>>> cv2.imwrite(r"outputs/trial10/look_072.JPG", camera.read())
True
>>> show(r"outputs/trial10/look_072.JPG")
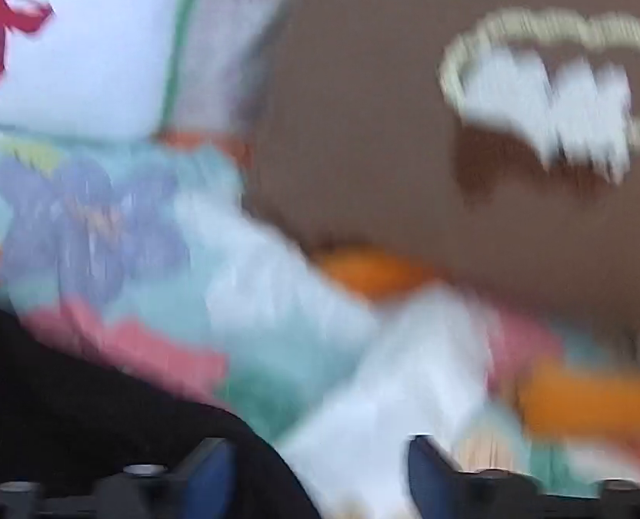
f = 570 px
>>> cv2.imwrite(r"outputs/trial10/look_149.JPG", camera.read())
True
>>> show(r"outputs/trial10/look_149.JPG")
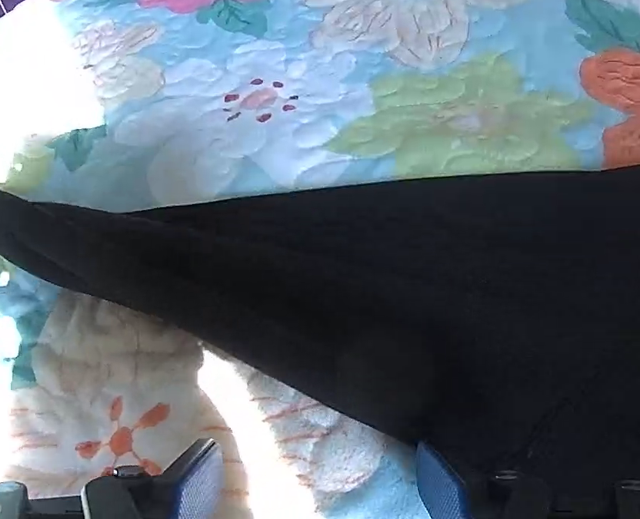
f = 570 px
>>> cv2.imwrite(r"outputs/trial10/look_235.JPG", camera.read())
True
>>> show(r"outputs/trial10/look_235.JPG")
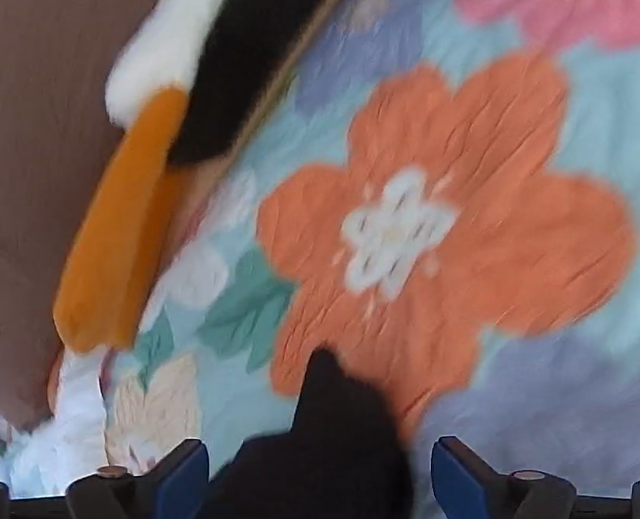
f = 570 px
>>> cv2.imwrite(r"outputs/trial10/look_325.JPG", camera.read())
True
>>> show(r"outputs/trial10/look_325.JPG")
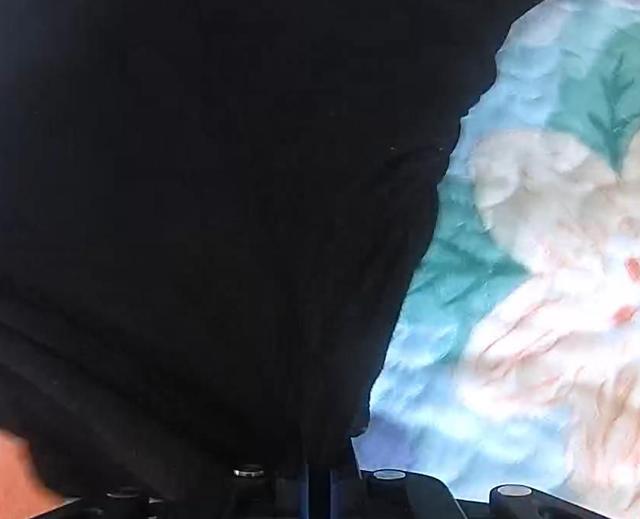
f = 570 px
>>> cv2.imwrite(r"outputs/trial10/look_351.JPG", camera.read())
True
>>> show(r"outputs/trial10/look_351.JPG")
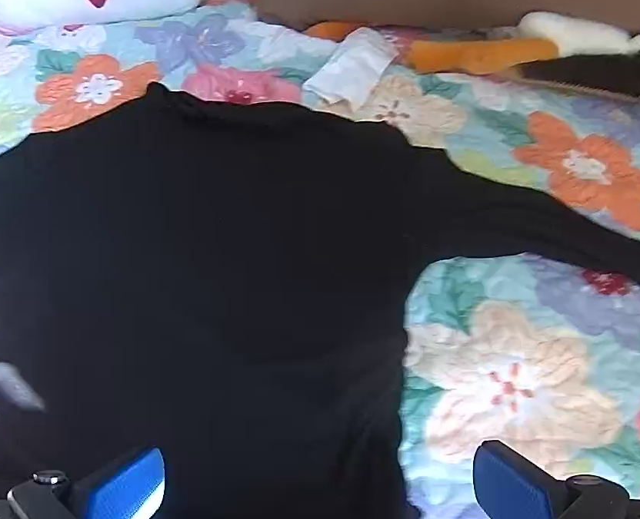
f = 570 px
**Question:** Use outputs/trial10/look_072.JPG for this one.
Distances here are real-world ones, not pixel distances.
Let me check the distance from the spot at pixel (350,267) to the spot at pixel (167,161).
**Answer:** The distance separating the spot at pixel (350,267) and the spot at pixel (167,161) is roughly 153 mm.

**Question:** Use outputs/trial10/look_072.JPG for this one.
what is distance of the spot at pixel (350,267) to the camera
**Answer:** The camera sees the spot at pixel (350,267) at a depth of 349 mm.

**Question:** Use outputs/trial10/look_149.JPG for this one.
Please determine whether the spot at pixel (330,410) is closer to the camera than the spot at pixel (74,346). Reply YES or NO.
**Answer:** YES

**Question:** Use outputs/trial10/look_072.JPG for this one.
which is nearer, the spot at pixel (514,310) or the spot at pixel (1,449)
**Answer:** Looking at the spot at pixel (514,310) and the spot at pixel (1,449), what sits nearer the lens is the spot at pixel (1,449).

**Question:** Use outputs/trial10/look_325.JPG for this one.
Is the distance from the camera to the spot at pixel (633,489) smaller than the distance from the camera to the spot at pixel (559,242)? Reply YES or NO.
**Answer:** YES

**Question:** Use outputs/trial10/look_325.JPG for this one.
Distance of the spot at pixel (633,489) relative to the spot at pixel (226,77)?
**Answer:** The spot at pixel (226,77) and the spot at pixel (633,489) sit about 214 mm from each other.

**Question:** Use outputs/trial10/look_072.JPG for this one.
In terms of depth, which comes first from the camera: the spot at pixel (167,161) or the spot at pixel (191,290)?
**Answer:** For the spot at pixel (167,161) versus the spot at pixel (191,290), closer to the camera is the spot at pixel (191,290).

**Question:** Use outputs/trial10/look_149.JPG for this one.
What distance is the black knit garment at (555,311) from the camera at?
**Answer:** The black knit garment at (555,311) has a depth from the camera of 178 mm.

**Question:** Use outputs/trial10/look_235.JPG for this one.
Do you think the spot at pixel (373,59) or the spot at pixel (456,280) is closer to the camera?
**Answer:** The nearer to the camera, of the spot at pixel (373,59) and the spot at pixel (456,280), is the spot at pixel (456,280).

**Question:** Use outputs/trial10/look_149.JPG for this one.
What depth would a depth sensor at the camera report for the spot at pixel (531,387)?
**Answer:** From the lens, the spot at pixel (531,387) is about 158 mm away.

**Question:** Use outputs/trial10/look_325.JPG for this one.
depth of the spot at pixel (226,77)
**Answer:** The spot at pixel (226,77) has a depth from the camera of 216 mm.

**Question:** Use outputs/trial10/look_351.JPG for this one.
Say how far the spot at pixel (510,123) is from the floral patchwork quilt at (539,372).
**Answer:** The estimated distance from the floral patchwork quilt at (539,372) to the spot at pixel (510,123) is 327 mm.

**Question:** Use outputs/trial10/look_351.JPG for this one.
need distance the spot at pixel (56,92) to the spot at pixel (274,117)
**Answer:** From the spot at pixel (56,92) to the spot at pixel (274,117) it is 275 mm.

